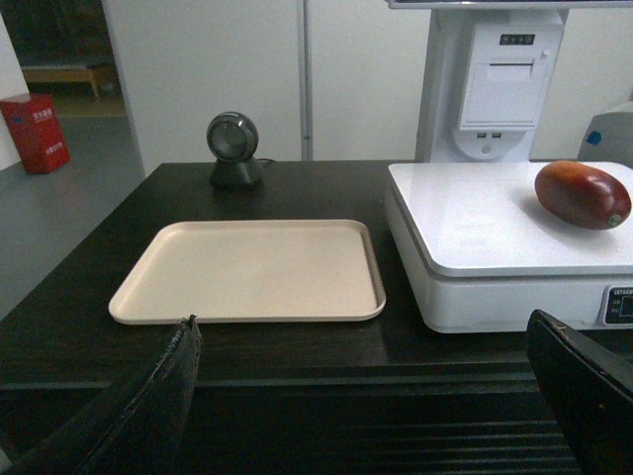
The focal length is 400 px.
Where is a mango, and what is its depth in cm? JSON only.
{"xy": [583, 196], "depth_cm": 38.4}
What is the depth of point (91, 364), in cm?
37.6
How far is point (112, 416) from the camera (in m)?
0.068
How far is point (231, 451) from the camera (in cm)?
40.2
